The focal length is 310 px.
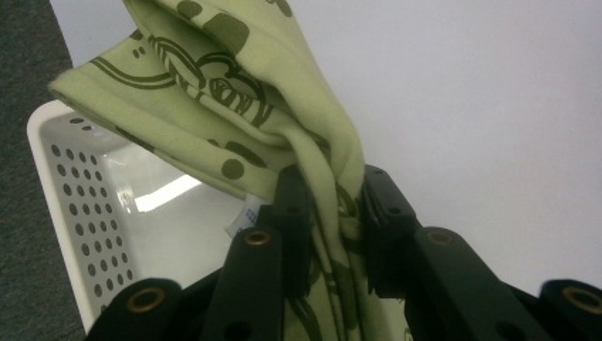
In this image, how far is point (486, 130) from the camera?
341mm

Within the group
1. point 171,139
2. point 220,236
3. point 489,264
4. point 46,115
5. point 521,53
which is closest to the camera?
point 171,139

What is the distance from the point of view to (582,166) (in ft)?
1.186

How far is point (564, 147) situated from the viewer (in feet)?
1.179

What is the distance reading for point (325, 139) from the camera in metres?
0.094

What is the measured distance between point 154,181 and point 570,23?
511 mm

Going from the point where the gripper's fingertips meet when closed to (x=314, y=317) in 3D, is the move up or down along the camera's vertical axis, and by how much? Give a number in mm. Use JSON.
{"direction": "down", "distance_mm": 35}

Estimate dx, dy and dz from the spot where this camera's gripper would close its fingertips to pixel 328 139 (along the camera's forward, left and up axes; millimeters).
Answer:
(-21, 1, 17)

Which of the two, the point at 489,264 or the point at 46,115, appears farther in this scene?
the point at 489,264

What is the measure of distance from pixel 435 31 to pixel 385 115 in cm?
11.7

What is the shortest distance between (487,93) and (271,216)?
0.360 meters

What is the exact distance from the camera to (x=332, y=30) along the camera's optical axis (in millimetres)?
318

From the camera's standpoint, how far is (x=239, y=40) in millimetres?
91

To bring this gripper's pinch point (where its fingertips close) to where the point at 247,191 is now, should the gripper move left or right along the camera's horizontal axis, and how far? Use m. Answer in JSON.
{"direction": "left", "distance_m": 0.028}

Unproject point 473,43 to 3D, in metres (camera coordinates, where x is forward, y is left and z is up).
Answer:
(0.349, -0.197, 0.145)

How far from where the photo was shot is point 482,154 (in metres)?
0.338

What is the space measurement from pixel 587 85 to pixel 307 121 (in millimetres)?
456

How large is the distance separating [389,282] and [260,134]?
6.0 centimetres

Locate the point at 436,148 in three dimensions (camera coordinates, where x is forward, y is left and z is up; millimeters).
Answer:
(328, -144, 24)

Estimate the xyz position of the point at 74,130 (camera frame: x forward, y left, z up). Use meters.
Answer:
(0.221, 0.164, 0.029)

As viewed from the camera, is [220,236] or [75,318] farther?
[75,318]

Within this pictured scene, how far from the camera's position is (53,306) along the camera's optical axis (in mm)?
847

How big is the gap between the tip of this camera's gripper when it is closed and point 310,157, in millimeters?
25

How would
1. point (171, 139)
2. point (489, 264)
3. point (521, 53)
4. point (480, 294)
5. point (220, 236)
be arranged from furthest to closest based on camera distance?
1. point (521, 53)
2. point (489, 264)
3. point (220, 236)
4. point (171, 139)
5. point (480, 294)

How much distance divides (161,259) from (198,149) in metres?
0.202

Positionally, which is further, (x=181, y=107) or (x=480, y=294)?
(x=181, y=107)

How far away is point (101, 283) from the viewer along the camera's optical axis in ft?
0.687
